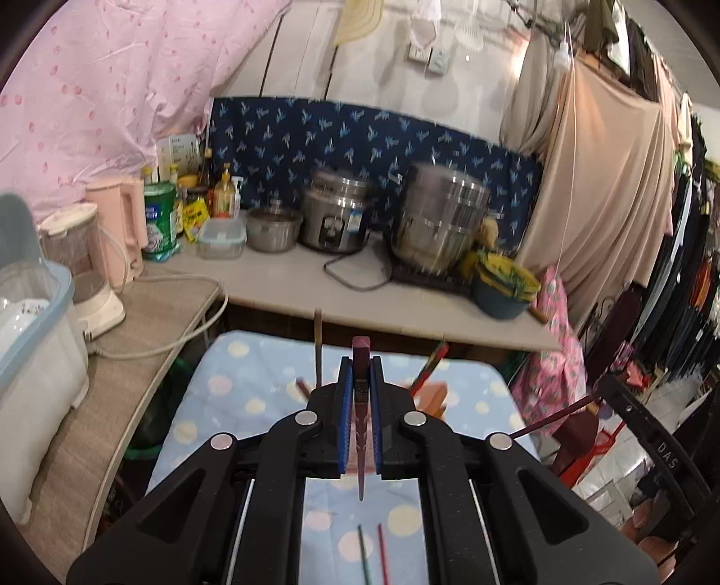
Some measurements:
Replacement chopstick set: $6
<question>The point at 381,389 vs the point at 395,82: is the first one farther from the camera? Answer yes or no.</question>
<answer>no</answer>
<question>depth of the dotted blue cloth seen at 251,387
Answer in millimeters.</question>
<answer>approx. 456 millimetres</answer>
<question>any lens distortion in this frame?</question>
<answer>yes, strong fisheye with dark corners</answer>
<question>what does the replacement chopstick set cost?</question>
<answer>The replacement chopstick set costs $6.</answer>
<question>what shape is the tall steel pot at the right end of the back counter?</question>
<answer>It's roughly cylindrical.</answer>
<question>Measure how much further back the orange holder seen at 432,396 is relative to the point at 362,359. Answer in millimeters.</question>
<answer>approx. 269 millimetres</answer>
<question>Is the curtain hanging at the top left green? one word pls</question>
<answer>Pink</answer>
